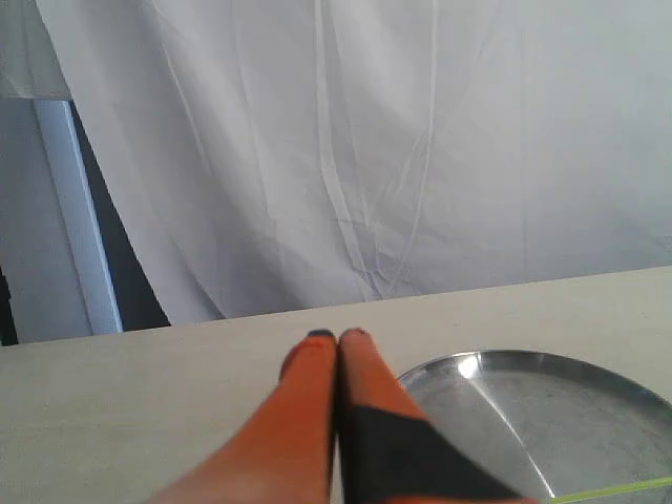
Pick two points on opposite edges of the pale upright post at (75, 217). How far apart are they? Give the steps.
True size: about 5.6 cm
Edges: (63, 220), (94, 213)
Apparent size = sqrt((94 - 63)^2 + (220 - 213)^2) = 32 px
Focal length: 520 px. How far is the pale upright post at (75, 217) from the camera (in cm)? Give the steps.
Distance from the camera = focal length * true size / apparent size = 520 * 5.6 / 32 = 91.0 cm
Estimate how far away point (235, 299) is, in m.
0.889
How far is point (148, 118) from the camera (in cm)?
78.9
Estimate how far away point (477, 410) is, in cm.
46.5
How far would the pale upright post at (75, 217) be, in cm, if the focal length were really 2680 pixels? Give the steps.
Distance from the camera = focal length * true size / apparent size = 2680 * 5.6 / 32 = 469.0 cm
